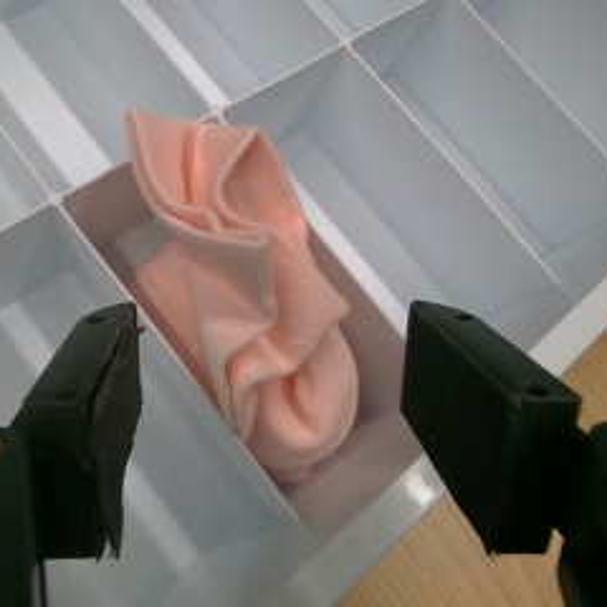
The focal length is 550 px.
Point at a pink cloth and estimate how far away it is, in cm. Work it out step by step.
Pixel: (244, 304)
Edge pixels: (157, 117), (316, 462)
Span in pixels = √((316 - 157)² + (462 - 117)²) = 380 px
Real span ≈ 11.0 cm
Distance from the camera = focal length × real span / span in pixels = 550 × 11.0 / 380 = 15.9 cm
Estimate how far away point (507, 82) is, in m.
0.218
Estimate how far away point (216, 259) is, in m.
0.148
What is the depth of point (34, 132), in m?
0.221
